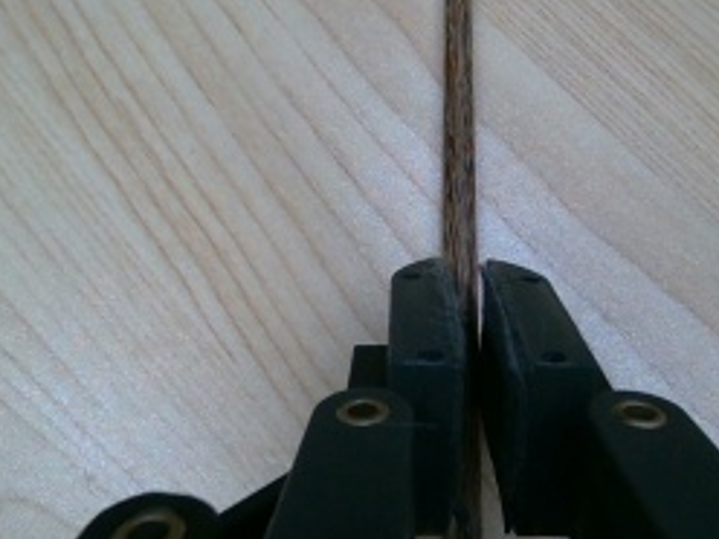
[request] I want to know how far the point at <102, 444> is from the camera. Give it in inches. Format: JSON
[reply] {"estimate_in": 4.3}
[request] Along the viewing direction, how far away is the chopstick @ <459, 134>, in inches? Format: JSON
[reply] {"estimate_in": 5.0}
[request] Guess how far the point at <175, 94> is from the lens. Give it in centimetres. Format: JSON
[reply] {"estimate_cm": 13.6}
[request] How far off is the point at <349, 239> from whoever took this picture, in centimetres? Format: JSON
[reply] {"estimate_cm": 12.1}
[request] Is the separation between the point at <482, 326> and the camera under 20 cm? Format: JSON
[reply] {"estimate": true}
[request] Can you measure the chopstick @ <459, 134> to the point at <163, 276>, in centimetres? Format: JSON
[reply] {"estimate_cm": 6.4}
